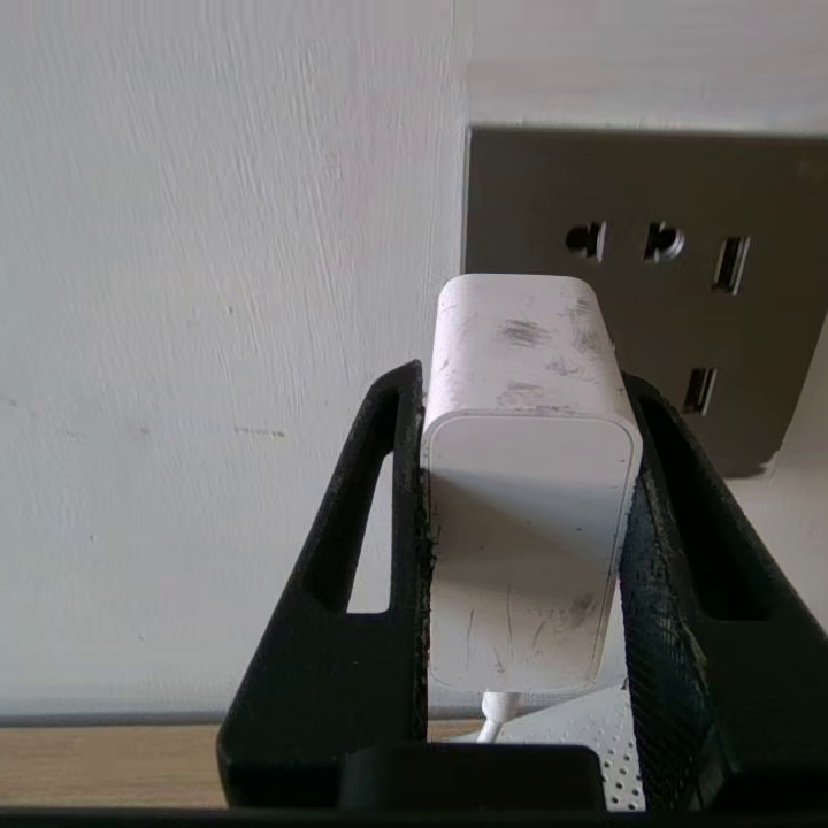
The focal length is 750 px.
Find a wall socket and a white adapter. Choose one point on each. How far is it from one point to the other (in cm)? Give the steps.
Wall socket: at (697, 222), depth ≈ 16.0 cm
White adapter: at (534, 446), depth ≈ 9.9 cm
Gap in the image plane ≈ 6.3 cm
Depth gap = 16.0 - 9.9 = 6.1 cm
Total distance = sqrt(gap in the image plane^2 + depth gap^2) = sqrt(6.3^2 + 6.1^2) = 8.8 cm
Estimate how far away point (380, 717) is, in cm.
7.0
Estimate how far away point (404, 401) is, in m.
0.119
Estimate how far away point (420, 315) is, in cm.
18.0
